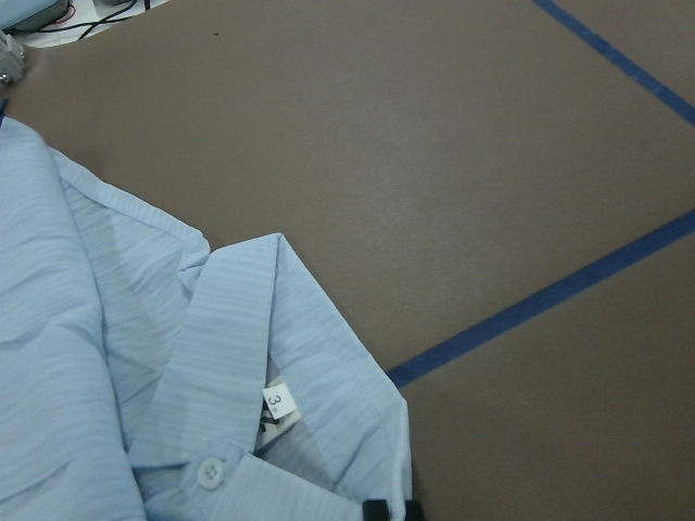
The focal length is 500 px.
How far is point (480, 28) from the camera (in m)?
0.352
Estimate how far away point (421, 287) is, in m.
0.257
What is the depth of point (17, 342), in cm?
25.0
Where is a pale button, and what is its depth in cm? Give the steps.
Pixel: (211, 471)
Edge pixels: (211, 458), (211, 488)
Size in pixels = 488 − 458 = 30 px
Actual size ≈ 1.1 cm
Distance = focal length × actual size ÷ size in pixels = 500 × 1.1 ÷ 30 = 18.3 cm
